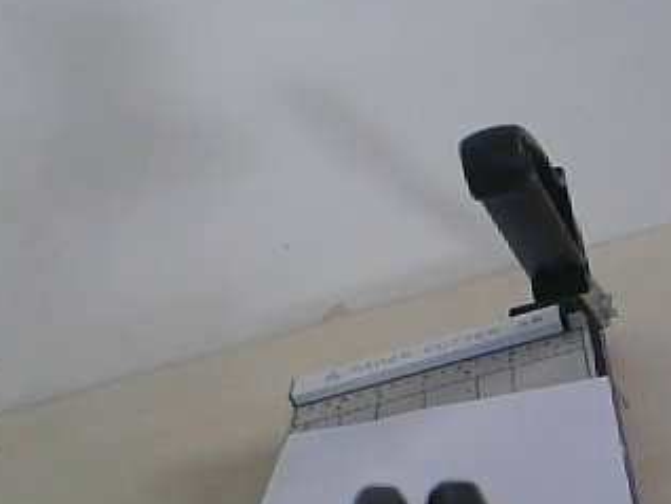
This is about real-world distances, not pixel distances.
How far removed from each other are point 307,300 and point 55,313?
187 millimetres

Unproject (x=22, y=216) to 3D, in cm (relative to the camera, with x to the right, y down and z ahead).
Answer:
(-21.7, -2.5, 74.9)

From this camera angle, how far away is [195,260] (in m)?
0.750

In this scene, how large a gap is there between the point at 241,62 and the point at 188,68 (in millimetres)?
35

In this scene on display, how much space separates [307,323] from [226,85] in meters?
0.186

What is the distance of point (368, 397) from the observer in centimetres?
57.9

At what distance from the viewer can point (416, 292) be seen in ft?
2.424

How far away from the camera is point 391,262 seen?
73.0 cm

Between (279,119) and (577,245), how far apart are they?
14.47 inches

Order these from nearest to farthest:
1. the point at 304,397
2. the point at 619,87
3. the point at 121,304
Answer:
the point at 304,397, the point at 619,87, the point at 121,304

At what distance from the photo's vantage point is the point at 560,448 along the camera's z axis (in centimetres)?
47.4

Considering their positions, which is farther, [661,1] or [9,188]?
[9,188]

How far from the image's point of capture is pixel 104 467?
70.9 cm

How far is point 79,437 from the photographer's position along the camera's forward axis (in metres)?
0.758

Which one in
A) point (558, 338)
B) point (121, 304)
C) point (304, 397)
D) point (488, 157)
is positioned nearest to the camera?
point (488, 157)

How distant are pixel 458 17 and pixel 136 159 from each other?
9.35 inches

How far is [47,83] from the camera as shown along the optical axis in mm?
697

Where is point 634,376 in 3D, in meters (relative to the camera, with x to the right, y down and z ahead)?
(0.165, 0.069, 0.563)

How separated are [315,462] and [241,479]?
0.335 feet

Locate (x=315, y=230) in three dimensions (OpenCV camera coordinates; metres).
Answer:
(-0.014, -0.015, 0.725)

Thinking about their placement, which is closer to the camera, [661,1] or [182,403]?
[661,1]

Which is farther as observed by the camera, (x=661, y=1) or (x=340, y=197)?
(x=340, y=197)

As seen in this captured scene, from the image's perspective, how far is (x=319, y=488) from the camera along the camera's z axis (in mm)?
524
